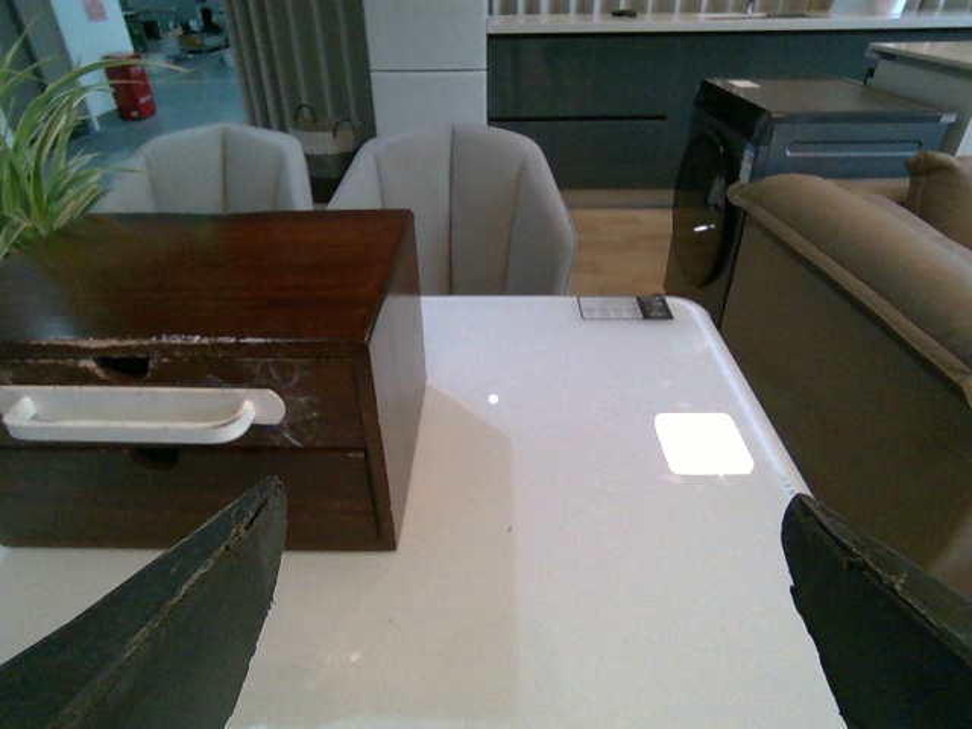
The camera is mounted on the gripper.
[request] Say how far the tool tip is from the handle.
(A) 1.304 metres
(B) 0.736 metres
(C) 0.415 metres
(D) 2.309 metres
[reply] C
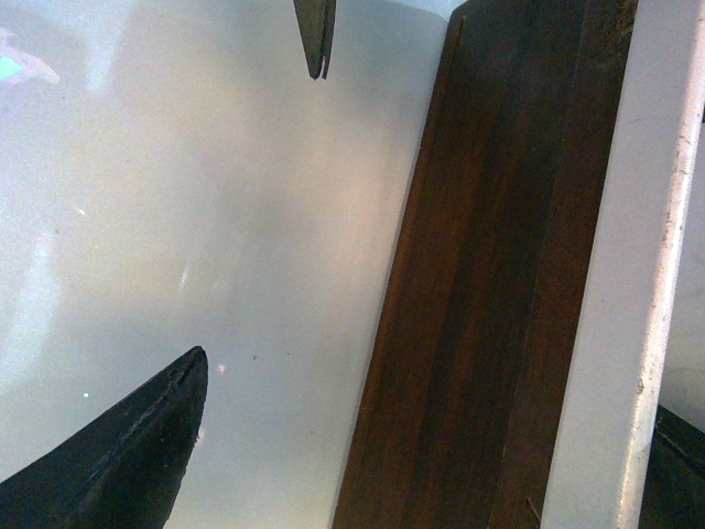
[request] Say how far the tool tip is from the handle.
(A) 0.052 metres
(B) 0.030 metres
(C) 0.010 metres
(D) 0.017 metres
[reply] A
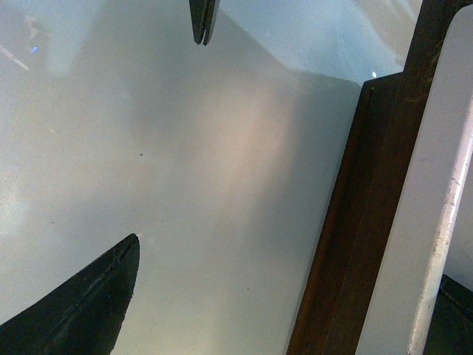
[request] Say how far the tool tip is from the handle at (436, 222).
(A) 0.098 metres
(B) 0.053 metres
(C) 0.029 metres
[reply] B
